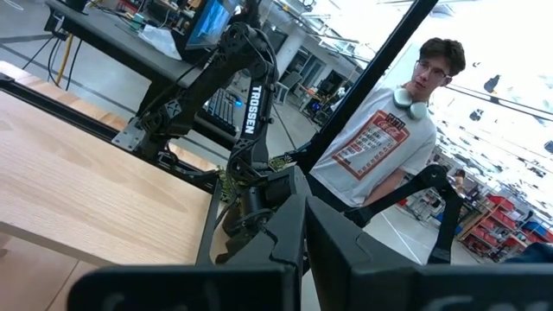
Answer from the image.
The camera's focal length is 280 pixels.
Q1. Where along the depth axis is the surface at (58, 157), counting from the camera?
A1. Its depth is about 0.341 metres.

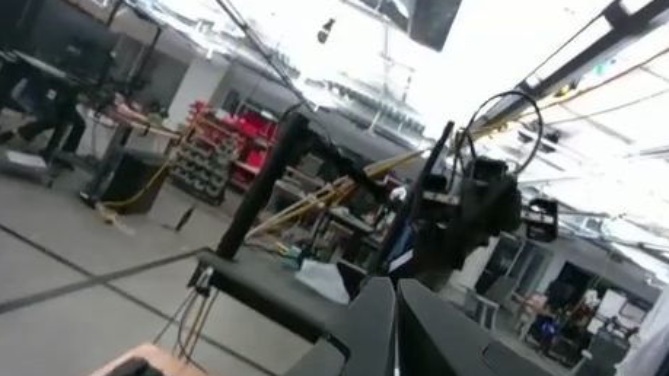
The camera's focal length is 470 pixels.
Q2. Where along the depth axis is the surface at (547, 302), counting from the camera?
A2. Its depth is about 4.638 metres.

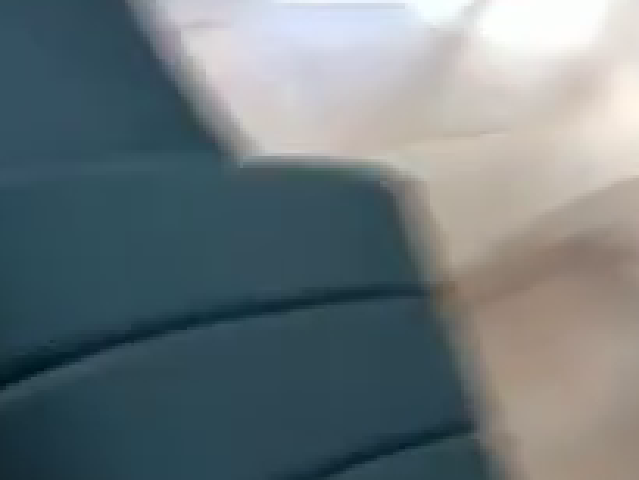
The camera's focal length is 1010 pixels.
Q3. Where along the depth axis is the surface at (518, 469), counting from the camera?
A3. Its depth is about 0.238 metres.

